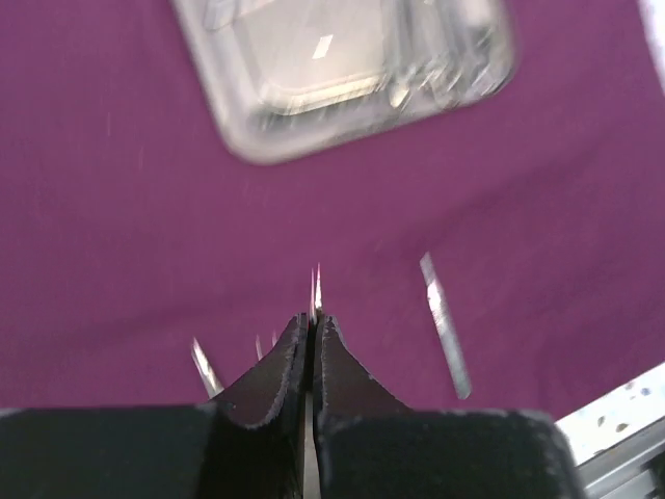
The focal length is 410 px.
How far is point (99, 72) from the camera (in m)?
0.274
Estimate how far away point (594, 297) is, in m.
0.367
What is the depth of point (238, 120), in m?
0.294
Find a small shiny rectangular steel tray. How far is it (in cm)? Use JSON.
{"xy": [303, 77], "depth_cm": 30.3}
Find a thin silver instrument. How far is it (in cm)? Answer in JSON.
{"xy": [434, 290], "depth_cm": 33.3}
